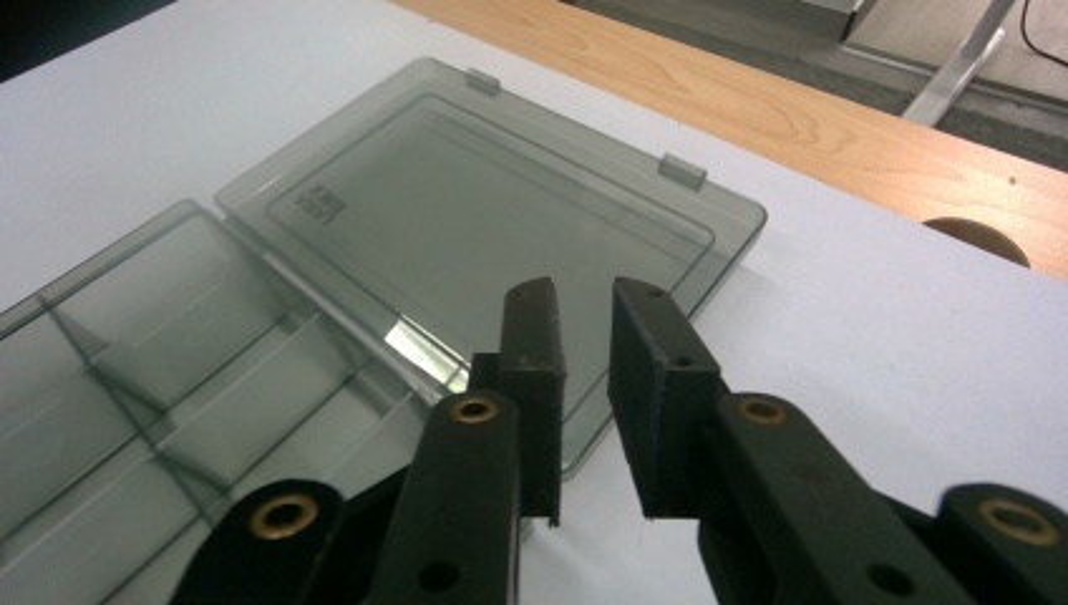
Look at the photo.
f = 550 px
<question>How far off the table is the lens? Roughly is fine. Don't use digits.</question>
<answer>nineteen centimetres</answer>
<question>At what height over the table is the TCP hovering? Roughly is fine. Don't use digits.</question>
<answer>ten centimetres</answer>
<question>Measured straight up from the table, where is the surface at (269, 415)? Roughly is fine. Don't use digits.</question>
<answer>two centimetres</answer>
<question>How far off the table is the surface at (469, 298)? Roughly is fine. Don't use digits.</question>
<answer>zero centimetres</answer>
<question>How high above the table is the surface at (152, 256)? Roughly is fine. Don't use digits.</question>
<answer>three centimetres</answer>
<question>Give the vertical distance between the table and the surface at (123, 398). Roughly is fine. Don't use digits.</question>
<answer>two centimetres</answer>
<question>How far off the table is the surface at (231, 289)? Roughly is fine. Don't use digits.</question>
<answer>three centimetres</answer>
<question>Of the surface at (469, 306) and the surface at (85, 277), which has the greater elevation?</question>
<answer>the surface at (85, 277)</answer>
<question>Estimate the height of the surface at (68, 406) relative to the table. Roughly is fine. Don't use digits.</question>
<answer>three centimetres</answer>
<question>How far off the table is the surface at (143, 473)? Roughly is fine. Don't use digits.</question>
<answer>four centimetres</answer>
